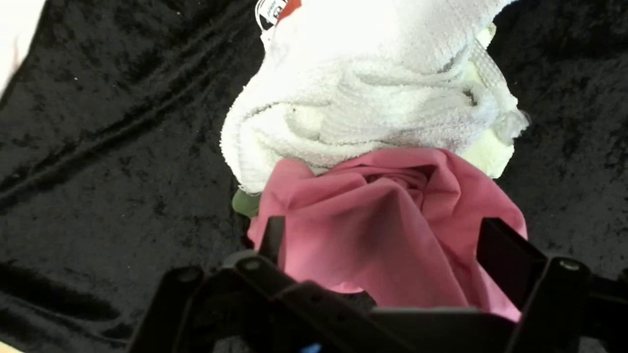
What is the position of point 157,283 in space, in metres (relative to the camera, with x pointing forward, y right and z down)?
(0.324, -0.142, 0.094)

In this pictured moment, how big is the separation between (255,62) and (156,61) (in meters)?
0.079

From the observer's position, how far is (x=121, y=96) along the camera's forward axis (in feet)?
0.955

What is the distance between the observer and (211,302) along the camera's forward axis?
10.8 cm

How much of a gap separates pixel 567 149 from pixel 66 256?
45.6 centimetres

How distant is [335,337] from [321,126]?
163 millimetres

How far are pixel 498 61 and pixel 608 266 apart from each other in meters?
0.232

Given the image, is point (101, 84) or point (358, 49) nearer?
point (358, 49)

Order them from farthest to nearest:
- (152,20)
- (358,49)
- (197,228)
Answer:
1. (197,228)
2. (152,20)
3. (358,49)

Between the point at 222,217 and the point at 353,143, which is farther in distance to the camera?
the point at 222,217

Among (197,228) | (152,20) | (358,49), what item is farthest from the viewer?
(197,228)

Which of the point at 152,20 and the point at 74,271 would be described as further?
the point at 74,271

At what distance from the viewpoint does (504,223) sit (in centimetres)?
14.6

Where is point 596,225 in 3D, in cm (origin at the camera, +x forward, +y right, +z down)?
(34.3, 26.8, 4.4)

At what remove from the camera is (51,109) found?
0.948 feet

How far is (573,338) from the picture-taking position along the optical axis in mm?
78

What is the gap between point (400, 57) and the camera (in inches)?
8.64

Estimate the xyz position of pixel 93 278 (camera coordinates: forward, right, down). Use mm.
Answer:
(320, -197, 89)

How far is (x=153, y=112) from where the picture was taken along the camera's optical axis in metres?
0.295

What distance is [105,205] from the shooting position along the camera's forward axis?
30.8 cm

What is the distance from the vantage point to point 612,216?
34.2 cm

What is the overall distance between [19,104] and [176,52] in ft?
0.431

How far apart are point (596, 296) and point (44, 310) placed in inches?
15.65
